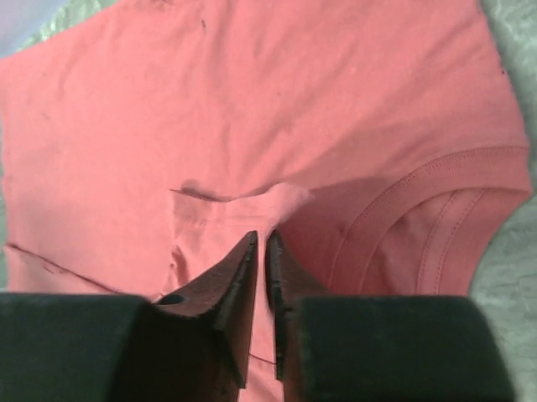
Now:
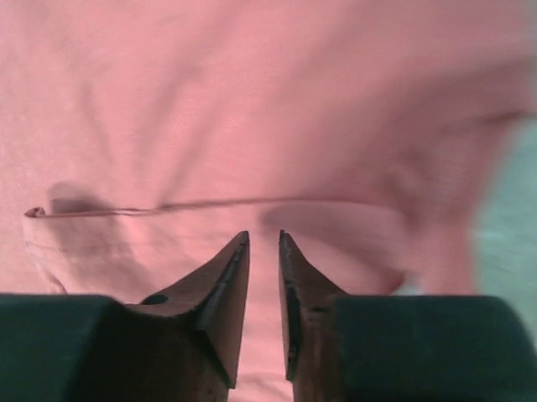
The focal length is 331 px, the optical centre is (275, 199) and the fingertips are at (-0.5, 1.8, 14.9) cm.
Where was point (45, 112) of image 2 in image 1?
[203, 137]
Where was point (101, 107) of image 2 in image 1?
[231, 139]
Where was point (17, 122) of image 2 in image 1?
[187, 140]
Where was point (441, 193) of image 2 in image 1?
[439, 239]
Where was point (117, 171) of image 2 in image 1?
[228, 179]
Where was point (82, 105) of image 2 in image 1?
[222, 136]
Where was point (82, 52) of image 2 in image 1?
[231, 107]
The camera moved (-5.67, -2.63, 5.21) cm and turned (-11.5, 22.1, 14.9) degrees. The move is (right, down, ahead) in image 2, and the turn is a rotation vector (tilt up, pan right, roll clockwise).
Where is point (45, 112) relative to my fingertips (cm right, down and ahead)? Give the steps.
In image 1: (203, 137)
Lens distortion: small
Corrected for the turn = (203, 137) rotated by (11.5, -22.1, -14.9) degrees = (11, 90)
Shift in x = 11 - 45 = -34 px
Pixels from centre = 11 - 275 = -264 px
Depth = (focal length · move right - pixels from centre · move ahead) / shift = (331 · (-5.67) - (-264) · 5.21) / (-34) = (-1876.77 - (-1375.44)) / (-34) = -501.33 / (-34) = 14.7 cm
Right of the camera = (x - centre x) · depth / focal length = (45 - 275) · 14.7 / 331 = -10.2 cm
Down from the camera = (y - centre y) · depth / focal length = (112 - 199) · 14.7 / 331 = -3.9 cm
Offset = (right, down, depth) - fingertips = (-10.2, -3.9, 14.7) - (-0.5, 1.8, 14.9) = (-9.7, -5.7, -0.2) cm
If I closed now, would that point be between the fingertips? no
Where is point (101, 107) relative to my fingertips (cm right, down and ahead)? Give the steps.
In image 1: (231, 139)
Lens distortion: small
Corrected for the turn = (231, 139) rotated by (11.5, -22.1, -14.9) degrees = (52, 87)
Shift in x = 52 - 101 = -49 px
Pixels from centre = 52 - 275 = -223 px
Depth = (focal length · move right - pixels from centre · move ahead) / shift = (331 · (-5.67) - (-223) · 5.21) / (-49) = (-1876.77 - (-1161.83)) / (-49) = -714.94 / (-49) = 14.6 cm
Right of the camera = (x - centre x) · depth / focal length = (101 - 275) · 14.6 / 331 = -7.7 cm
Down from the camera = (y - centre y) · depth / focal length = (107 - 199) · 14.6 / 331 = -4.1 cm
Offset = (right, down, depth) - fingertips = (-7.7, -4.1, 14.6) - (-0.5, 1.8, 14.9) = (-7.2, -5.9, -0.3) cm
If I closed now, would that point be between the fingertips? no
